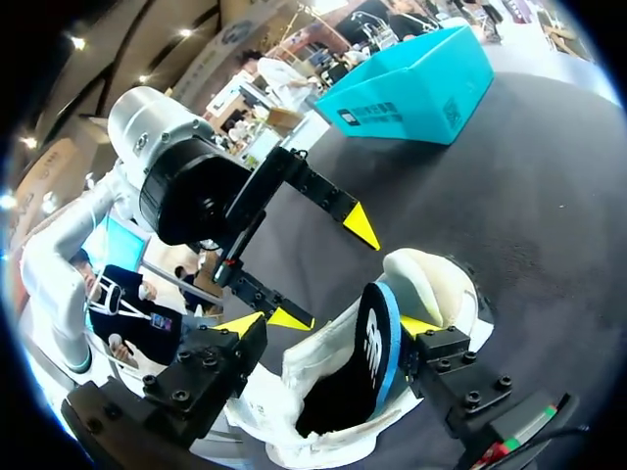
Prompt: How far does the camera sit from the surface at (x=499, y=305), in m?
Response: Around 0.13 m.

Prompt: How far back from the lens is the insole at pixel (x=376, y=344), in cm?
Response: Around 10 cm.

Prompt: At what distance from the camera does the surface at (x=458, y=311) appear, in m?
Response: Around 0.09 m.

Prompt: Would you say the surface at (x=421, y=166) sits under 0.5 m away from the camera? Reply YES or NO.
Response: YES.

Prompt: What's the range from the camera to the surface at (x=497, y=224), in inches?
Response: Around 7 in.

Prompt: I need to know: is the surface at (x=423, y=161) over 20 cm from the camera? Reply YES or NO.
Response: YES.

